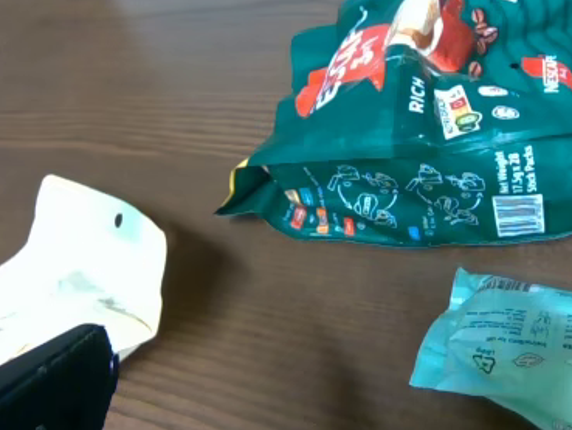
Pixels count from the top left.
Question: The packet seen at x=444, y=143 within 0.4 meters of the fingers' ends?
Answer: Yes.

